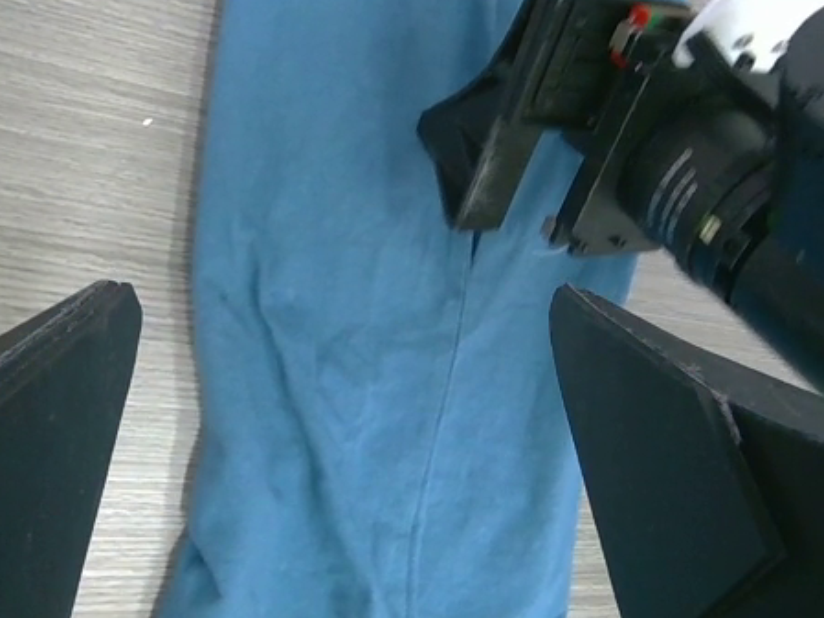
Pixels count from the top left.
Tell me whether the jaws would still fall short of the blue cloth at (x=388, y=486) once pushed 7 cm along their axis.
no
so is the blue cloth at (x=388, y=486) left of the tool tip or what
no
